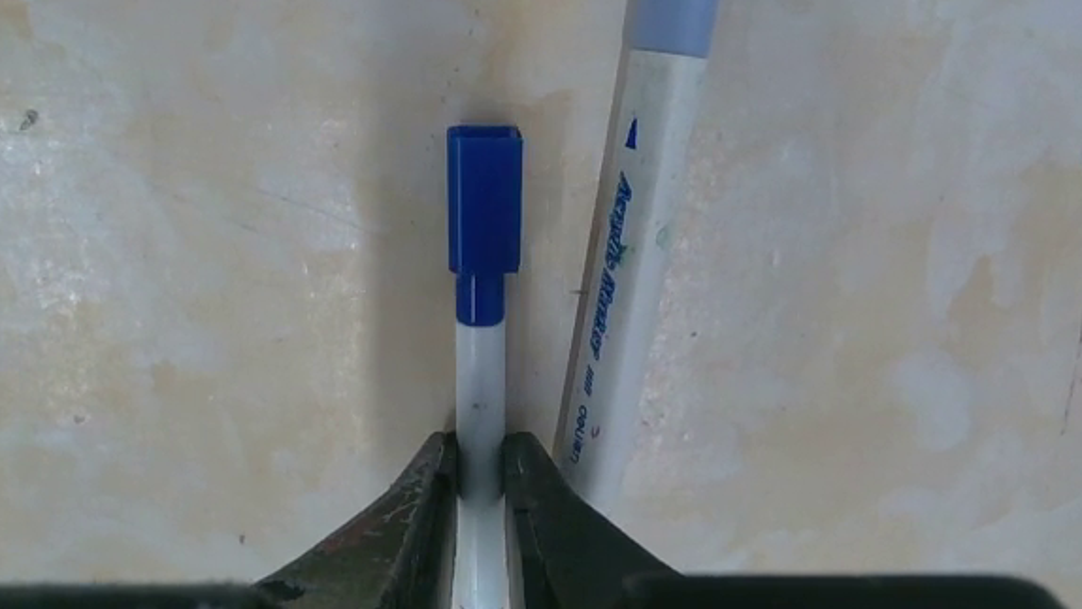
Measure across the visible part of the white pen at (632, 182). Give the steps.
True size ~ 1.4 cm
Edges: (601, 177), (679, 191)
Size in pixels = sqrt((679 - 601)**2 + (191 - 177)**2) = 79 px
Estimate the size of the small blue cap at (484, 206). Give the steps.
True size ~ 3.3 cm
Edges: (484, 127), (484, 325)
Size in pixels = 325 - 127 = 198 px
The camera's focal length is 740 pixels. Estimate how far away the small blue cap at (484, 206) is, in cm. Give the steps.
Distance from the camera = focal length * true size / size in pixels = 740 * 3.3 / 198 = 12.3 cm
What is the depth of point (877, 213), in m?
0.136
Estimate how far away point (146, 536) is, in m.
0.157
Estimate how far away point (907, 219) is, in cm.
13.7
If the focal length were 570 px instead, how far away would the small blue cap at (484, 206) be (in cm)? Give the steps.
Distance from the camera = focal length * true size / size in pixels = 570 * 3.3 / 198 = 9.5 cm
